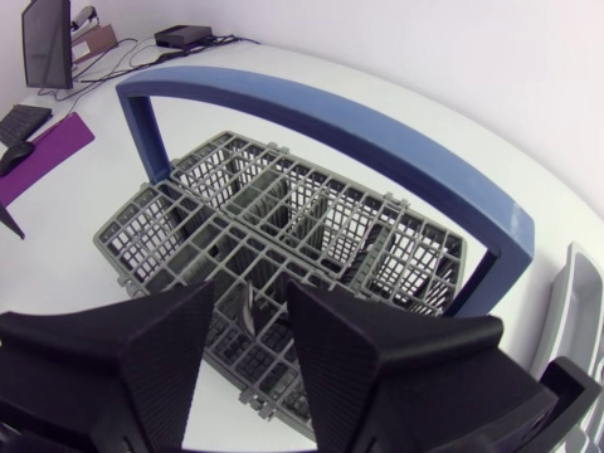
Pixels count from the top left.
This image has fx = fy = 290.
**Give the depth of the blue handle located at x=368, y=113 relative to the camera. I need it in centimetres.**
Approximately 7.8 centimetres

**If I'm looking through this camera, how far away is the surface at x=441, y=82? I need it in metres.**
Approximately 0.504 metres

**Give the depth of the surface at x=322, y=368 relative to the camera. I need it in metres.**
Approximately 0.071 metres

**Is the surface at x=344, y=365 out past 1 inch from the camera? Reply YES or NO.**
YES

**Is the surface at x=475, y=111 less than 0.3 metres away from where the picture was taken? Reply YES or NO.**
NO

